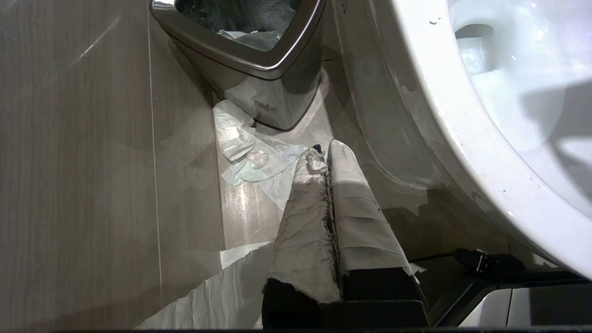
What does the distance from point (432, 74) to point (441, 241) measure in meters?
0.540

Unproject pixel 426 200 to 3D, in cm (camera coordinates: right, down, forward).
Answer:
(31.4, 7.2, 73.0)

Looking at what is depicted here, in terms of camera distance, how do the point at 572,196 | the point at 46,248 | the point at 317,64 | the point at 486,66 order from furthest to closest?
the point at 317,64
the point at 486,66
the point at 572,196
the point at 46,248

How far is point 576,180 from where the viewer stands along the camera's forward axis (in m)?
0.381

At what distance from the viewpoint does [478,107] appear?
0.274 meters

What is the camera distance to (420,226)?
0.717 m

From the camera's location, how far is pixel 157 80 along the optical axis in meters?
0.487

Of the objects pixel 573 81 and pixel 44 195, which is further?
pixel 573 81

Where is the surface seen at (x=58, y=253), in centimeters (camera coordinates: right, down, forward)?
(-21.1, 7.3, 26.7)

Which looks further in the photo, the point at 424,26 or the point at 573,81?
the point at 573,81

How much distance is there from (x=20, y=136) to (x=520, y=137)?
57.3cm

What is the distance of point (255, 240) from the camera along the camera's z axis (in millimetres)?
707

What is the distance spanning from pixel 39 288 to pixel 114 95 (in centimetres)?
22.9

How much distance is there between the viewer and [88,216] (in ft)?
1.014

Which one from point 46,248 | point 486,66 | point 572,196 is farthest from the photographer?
point 486,66

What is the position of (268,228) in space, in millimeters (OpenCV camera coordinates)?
(-66, 133, 711)

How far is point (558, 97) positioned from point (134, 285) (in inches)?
24.76

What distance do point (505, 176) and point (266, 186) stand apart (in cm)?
53.1

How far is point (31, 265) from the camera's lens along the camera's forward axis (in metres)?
0.241

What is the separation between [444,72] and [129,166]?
1.240 feet

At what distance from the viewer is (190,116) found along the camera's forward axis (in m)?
0.608

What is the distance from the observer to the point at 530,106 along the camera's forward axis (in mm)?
440
